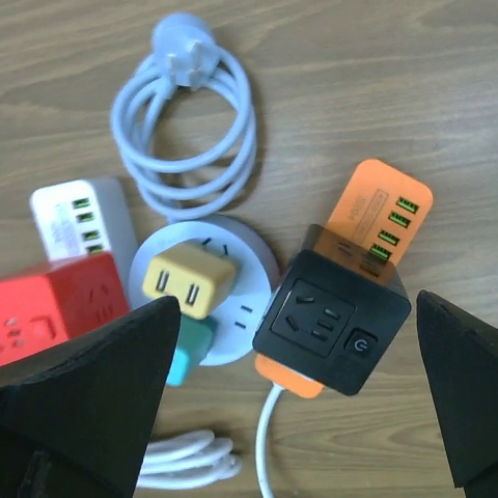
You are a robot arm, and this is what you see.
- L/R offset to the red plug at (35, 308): 14 centimeters to the left
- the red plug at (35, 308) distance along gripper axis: 4 centimeters
